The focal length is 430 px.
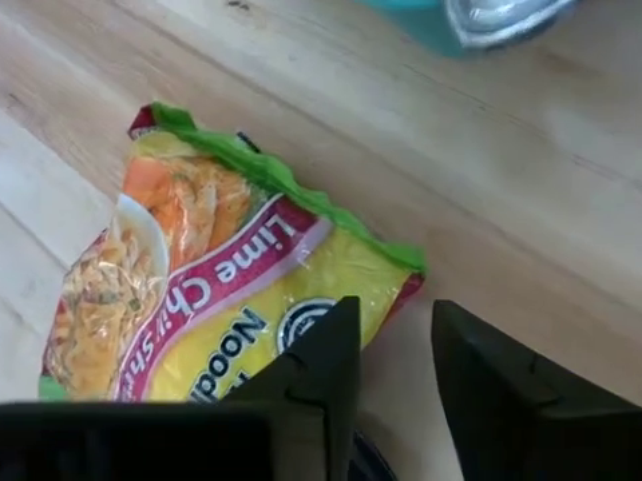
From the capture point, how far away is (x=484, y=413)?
2.76 inches

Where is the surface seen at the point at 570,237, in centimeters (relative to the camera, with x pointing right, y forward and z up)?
(7.4, 12.3, 0.1)

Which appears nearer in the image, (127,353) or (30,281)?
(127,353)

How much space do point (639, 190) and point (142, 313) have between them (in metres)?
0.155

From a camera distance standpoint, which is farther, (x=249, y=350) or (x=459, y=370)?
(x=249, y=350)

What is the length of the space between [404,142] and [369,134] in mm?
13

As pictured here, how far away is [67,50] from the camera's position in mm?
219

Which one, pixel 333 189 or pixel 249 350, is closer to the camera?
pixel 249 350

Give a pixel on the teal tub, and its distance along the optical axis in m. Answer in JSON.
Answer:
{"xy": [466, 20], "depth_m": 0.127}

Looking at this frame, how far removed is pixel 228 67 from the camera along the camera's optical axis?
0.177 metres

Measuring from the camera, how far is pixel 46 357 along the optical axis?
0.179 meters

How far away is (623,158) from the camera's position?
0.117m

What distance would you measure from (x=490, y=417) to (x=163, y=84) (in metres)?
0.183

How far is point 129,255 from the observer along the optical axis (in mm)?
149

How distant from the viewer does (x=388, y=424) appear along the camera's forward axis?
0.151 m

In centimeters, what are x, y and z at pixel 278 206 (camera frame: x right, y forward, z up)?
(-1.3, 14.1, 1.1)

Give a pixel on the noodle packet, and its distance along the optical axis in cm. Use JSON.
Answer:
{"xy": [183, 307], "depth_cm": 13.6}

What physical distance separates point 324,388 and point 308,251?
74 mm

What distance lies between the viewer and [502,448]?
6.5 centimetres
